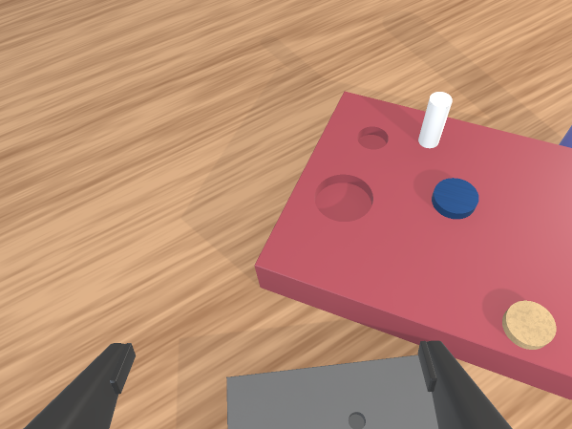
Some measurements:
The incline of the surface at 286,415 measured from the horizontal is 0°.
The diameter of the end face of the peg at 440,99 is 0.6 in.
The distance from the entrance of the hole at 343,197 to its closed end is 0.4 in.
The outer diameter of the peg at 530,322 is 1.1 in.
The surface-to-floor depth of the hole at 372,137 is 0.3 in.
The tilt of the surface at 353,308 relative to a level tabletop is 90°.
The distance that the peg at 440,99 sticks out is 1.5 in.
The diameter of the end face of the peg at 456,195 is 1.1 in.
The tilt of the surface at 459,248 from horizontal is 0°.
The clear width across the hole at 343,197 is 1.6 in.
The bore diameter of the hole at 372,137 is 0.9 in.
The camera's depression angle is 55°.
